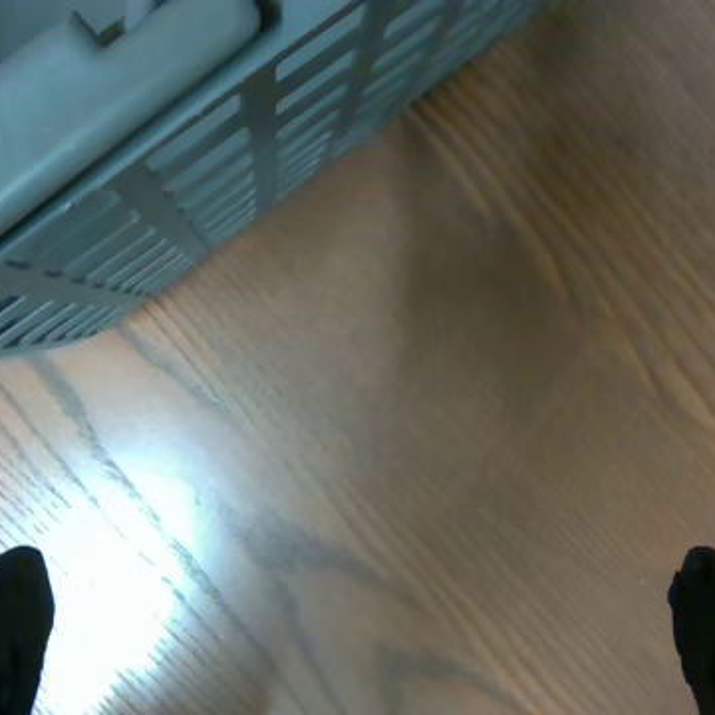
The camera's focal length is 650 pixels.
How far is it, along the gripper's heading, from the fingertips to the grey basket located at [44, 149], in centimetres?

1.3

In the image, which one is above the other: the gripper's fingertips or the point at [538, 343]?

the point at [538, 343]

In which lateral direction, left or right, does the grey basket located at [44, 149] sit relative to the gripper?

left

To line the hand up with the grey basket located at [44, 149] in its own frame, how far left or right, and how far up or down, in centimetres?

left: 3.8, up: 6.0

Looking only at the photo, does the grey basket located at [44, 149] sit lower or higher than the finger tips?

higher

